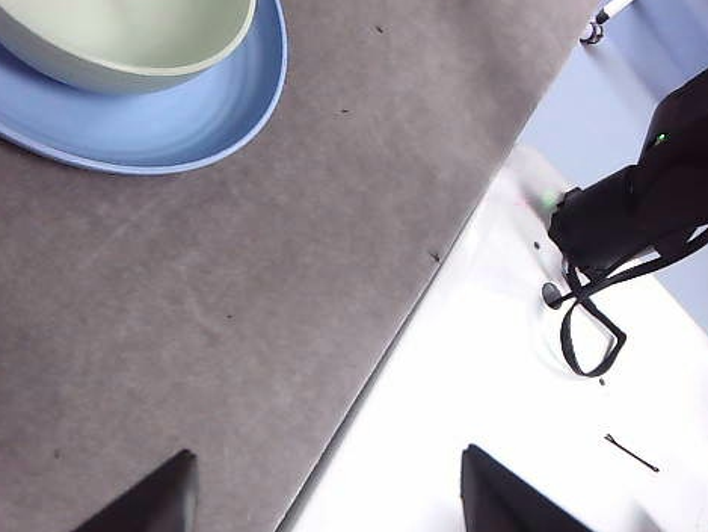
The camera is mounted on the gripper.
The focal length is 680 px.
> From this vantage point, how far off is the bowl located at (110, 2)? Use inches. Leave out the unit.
13.9
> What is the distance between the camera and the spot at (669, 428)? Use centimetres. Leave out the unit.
51.8
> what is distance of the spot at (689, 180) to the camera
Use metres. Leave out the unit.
0.396
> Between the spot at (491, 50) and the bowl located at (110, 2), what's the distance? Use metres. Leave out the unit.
0.298
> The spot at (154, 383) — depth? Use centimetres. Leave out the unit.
30.1
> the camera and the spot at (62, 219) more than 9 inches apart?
yes
